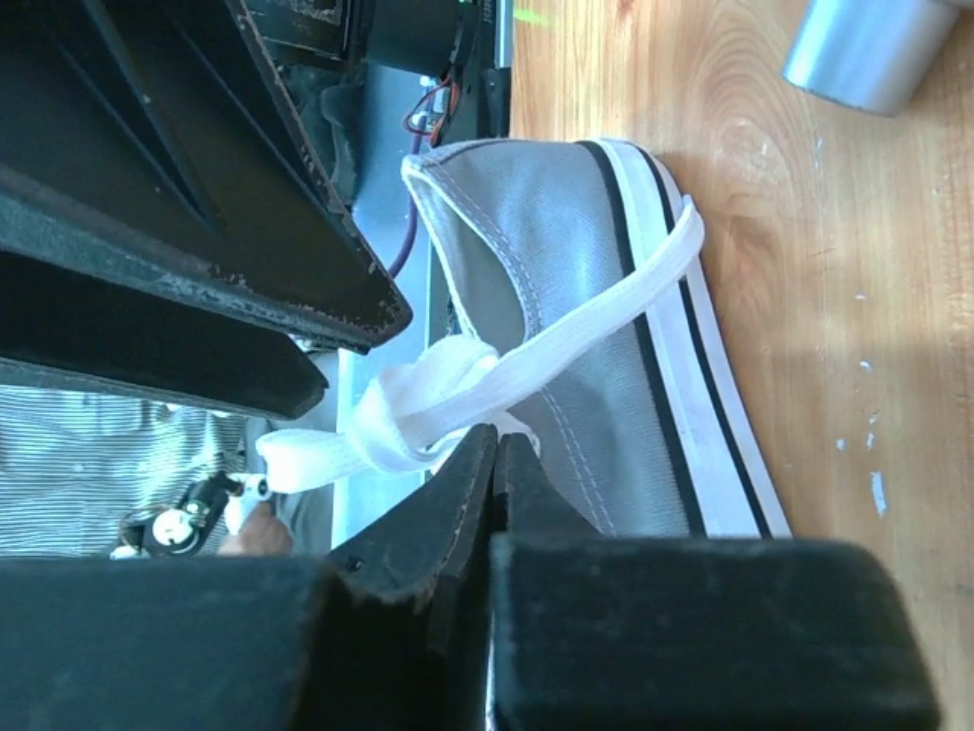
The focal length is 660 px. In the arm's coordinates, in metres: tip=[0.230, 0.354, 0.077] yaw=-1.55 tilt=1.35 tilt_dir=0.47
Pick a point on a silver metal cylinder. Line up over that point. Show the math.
Silver metal cylinder: pixel (869, 41)
Spot straight below the gripper: (498, 440)
Gap right in the image ≈ 0.071 m
Gap up in the image ≈ 0.069 m
Image right, in the arm's axes = (cos(yaw), sin(yaw)) = (cos(-1.55), sin(-1.55)) = (0.021, -1.000)
Image up, in the arm's axes = (-sin(yaw), cos(yaw)) = (1.000, 0.021)
Move = gap right * image right + gap up * image up = 0.071 * (0.021, -1.000) + 0.069 * (1.000, 0.021) = (0.070, -0.070) m
New position = tip + move = (0.230, 0.354) + (0.070, -0.070) = (0.300, 0.284) m
Length of the move = sqrt(0.070^2 + (-0.070)^2) = 0.099 m
Lined up already (within 0.02 m)? 0.099 >= 0.02, so no
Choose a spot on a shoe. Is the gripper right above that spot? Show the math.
Shoe: pixel (565, 221)
Spot straight below the gripper: (498, 440)
Gap right in the image ≈ -0.019 m (measured parallel to the ground, though from here the point appears right of the landing spot)
Gap up in the image ≈ 0.066 m
Image right, in the arm's axes = (cos(yaw), sin(yaw)) = (cos(-1.55), sin(-1.55)) = (0.021, -1.000)
Image up, in the arm's axes = (-sin(yaw), cos(yaw)) = (1.000, 0.021)
Move = gap right * image right + gap up * image up = -0.019 * (0.021, -1.000) + 0.066 * (1.000, 0.021) = (0.066, 0.020) m
New position = tip + move = (0.230, 0.354) + (0.066, 0.020) = (0.296, 0.374) m
Length of the move = sqrt(0.066^2 + 0.020^2) = 0.069 m
Lined up (within 0.02 m)? 0.069 >= 0.02, so no
